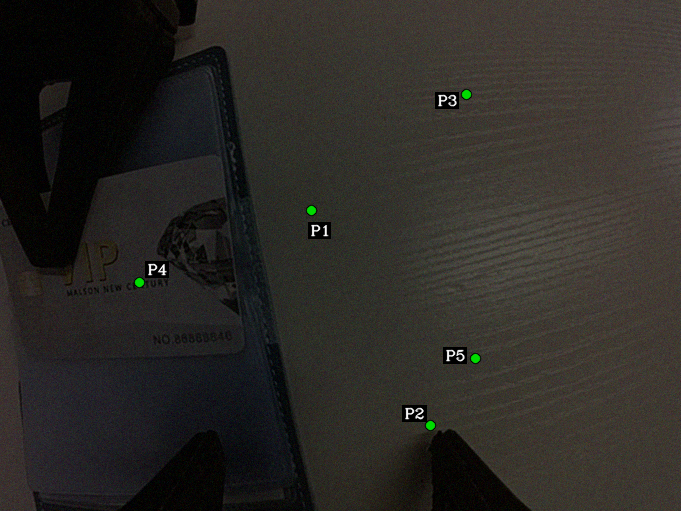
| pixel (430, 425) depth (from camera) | 3.9 inches |
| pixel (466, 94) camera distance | 4.7 inches |
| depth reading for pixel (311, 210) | 4.5 inches |
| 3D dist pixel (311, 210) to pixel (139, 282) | 2.2 inches |
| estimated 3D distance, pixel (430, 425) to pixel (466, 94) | 4.0 inches |
